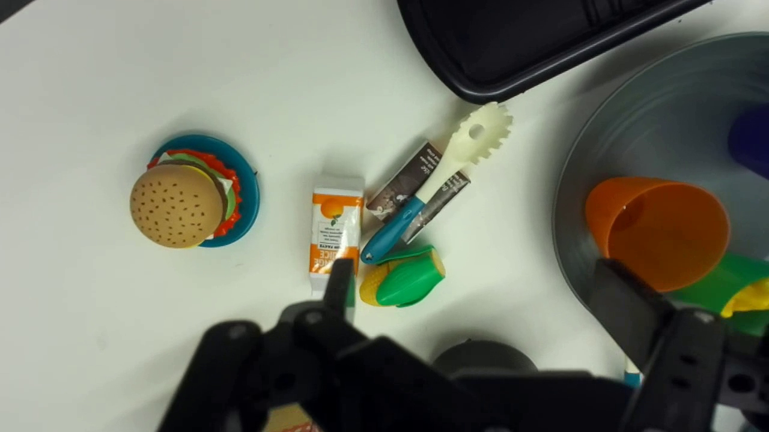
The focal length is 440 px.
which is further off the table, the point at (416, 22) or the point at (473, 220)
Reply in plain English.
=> The point at (416, 22) is higher.
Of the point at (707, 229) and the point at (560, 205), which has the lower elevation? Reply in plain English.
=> It's the point at (560, 205).
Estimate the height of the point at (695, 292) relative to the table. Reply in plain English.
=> It's 5.5 cm up.
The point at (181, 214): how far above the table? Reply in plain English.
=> Its height is 6.7 cm.
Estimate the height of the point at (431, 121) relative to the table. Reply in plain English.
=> It's 0.0 cm up.
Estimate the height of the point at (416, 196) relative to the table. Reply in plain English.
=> Its height is 3.2 cm.
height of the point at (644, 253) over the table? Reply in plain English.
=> It's 5.0 cm up.
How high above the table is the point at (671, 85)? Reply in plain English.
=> It's 1.5 cm up.
